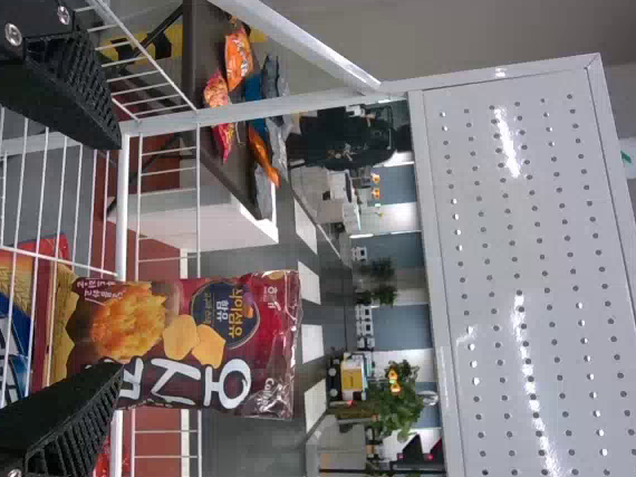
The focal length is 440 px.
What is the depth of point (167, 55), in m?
2.002
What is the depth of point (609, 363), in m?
0.386
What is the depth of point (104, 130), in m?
0.140
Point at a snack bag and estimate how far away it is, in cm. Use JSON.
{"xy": [199, 343], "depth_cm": 41.1}
